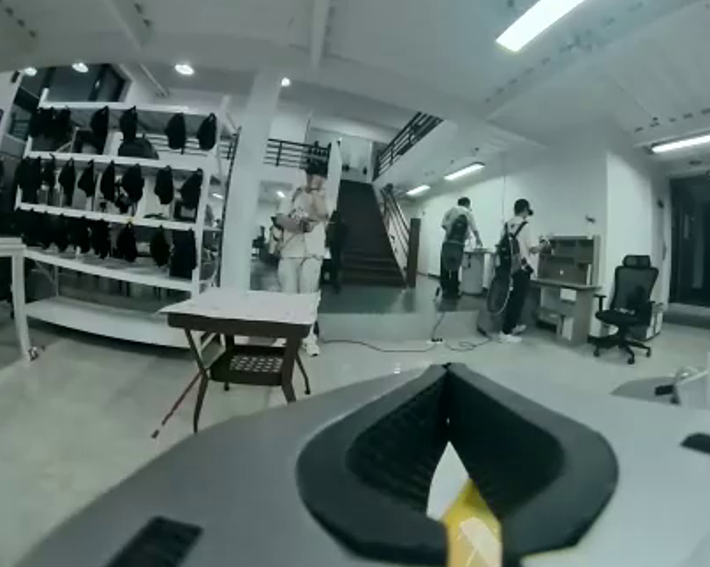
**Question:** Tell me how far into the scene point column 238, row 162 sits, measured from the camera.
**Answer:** 222.0 centimetres

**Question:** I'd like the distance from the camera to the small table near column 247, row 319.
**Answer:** 113.7 centimetres

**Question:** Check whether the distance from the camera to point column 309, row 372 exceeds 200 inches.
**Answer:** No

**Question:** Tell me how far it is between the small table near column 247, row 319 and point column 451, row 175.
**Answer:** 418.8 centimetres

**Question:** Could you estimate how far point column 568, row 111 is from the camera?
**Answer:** 191.8 centimetres

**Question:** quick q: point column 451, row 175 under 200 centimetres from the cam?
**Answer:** No

